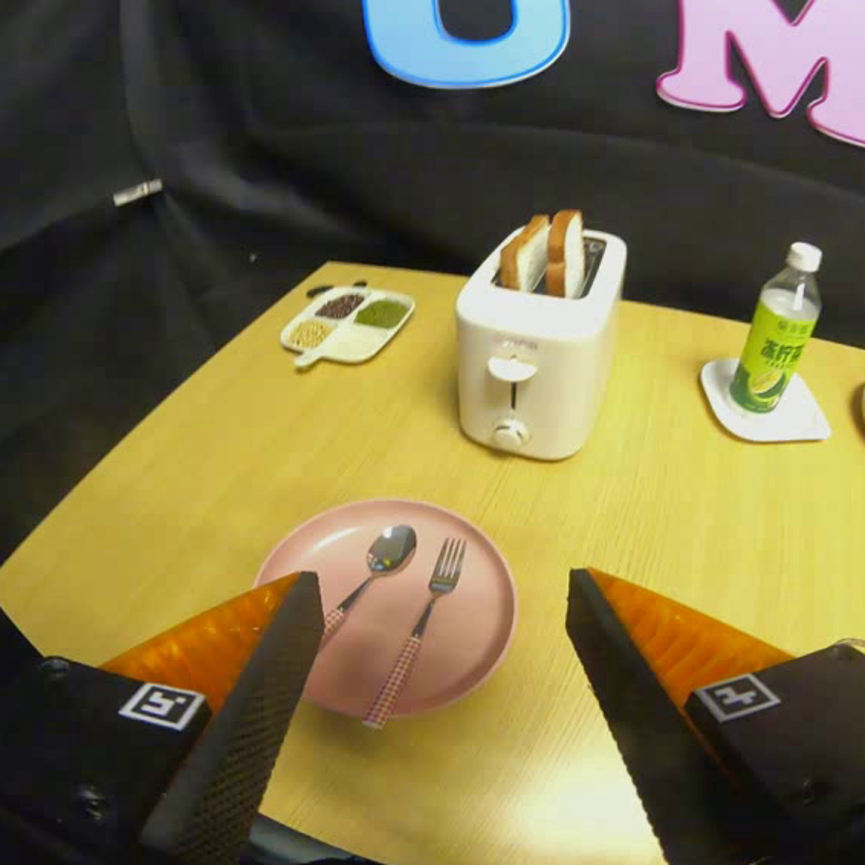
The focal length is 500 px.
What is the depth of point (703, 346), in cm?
60.7
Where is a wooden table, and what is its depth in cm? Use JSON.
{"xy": [757, 550], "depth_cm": 35.1}
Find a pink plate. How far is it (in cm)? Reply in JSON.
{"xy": [479, 612], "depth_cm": 33.5}
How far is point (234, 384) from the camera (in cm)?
60.3
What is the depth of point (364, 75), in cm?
61.5
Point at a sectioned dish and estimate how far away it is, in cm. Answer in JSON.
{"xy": [347, 324], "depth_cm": 68.0}
